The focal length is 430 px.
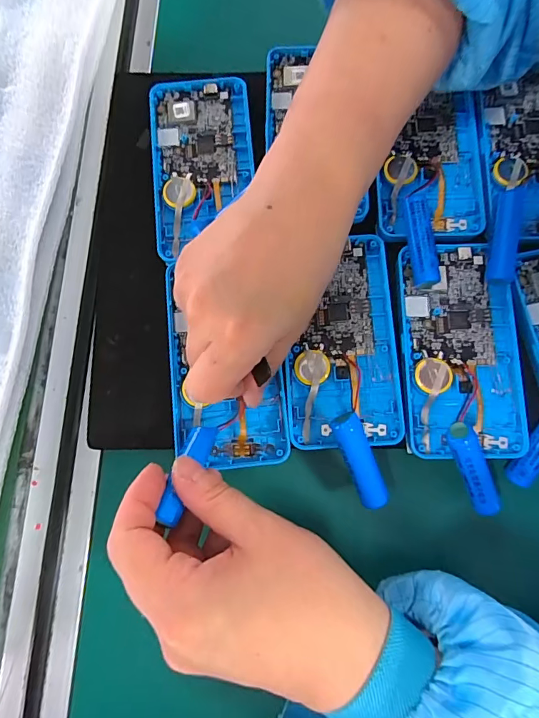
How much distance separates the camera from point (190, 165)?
267 millimetres

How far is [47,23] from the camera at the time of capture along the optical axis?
0.278 m

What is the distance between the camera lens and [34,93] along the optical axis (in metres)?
0.271

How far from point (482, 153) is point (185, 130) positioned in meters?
0.186

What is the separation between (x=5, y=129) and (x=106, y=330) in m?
0.145

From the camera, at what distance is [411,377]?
23.7 cm

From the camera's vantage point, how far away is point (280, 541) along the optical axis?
0.172 meters

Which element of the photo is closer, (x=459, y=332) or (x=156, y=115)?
(x=459, y=332)

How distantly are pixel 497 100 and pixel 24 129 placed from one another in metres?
0.298

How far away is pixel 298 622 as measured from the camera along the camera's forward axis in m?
0.150

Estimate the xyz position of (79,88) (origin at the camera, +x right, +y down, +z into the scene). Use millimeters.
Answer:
(-122, -174, 272)

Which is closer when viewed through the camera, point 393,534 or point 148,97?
point 393,534

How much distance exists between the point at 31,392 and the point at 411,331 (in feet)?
0.764

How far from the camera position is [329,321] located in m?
0.247

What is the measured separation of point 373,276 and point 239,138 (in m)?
0.123

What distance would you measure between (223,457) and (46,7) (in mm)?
317

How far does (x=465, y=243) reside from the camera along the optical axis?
0.807 feet

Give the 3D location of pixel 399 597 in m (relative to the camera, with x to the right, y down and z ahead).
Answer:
(0.060, 0.109, 0.198)

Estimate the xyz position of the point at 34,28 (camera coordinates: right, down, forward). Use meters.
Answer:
(-0.155, -0.218, 0.279)

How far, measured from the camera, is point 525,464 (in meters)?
0.229
